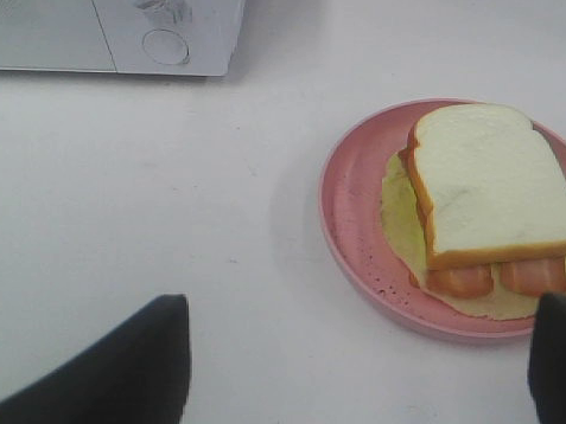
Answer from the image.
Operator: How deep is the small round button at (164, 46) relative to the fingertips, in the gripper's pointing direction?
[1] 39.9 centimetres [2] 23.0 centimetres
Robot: [1]
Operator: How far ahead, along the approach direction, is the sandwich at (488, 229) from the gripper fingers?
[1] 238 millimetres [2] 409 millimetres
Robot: [1]
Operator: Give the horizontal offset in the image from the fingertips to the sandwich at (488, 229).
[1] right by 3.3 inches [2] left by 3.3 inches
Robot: [1]
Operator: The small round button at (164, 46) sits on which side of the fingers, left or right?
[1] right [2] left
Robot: [2]
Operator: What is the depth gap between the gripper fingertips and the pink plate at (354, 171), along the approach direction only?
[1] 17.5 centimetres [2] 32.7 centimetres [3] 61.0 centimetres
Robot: [2]
